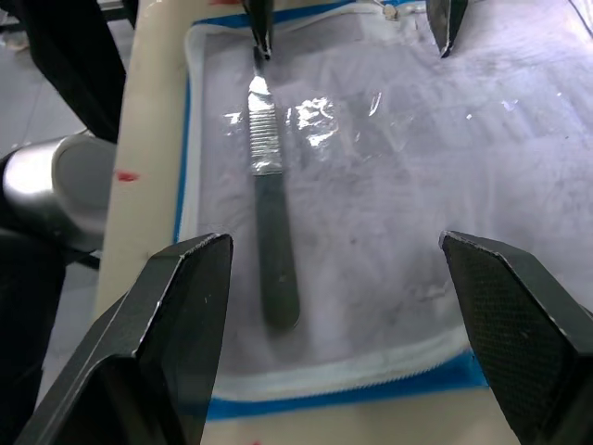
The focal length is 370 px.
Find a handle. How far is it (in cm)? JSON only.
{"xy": [279, 286], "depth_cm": 10.8}
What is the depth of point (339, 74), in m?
0.149
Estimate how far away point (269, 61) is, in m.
0.156
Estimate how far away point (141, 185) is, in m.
0.135
